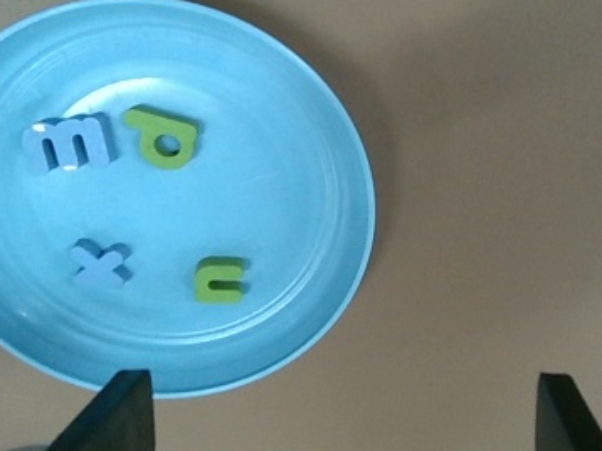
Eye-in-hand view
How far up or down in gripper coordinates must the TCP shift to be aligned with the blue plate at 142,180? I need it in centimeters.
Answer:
Up: 4.1cm.
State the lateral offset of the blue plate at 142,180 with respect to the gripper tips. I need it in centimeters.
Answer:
Left: 10.5cm.
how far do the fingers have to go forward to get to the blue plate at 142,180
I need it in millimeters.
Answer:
About 147mm.
